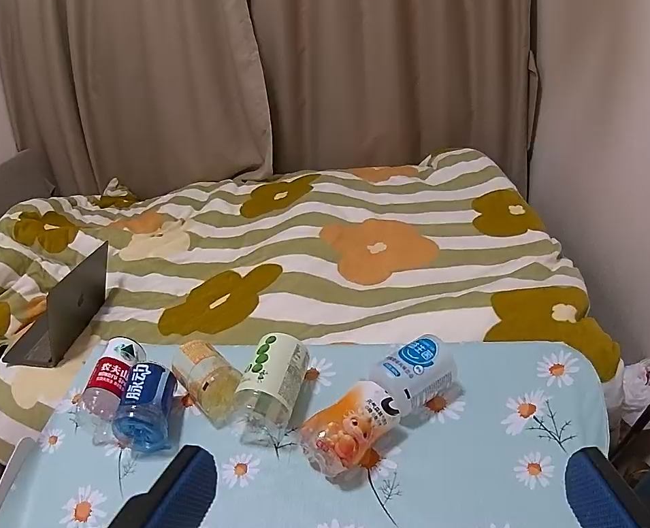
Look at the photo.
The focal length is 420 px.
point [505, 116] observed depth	1.45 meters
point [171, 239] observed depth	1.24 meters
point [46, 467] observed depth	0.40 meters
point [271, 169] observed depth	1.54 meters
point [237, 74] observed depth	1.37 meters
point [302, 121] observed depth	1.59 meters
